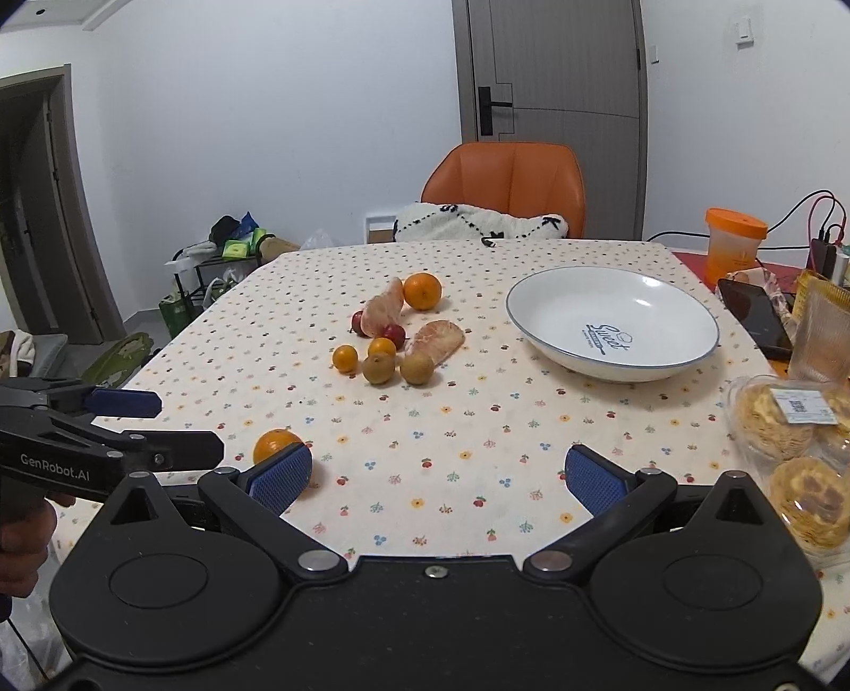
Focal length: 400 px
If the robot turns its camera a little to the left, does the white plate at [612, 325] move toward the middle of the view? no
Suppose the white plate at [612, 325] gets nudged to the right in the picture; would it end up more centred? no
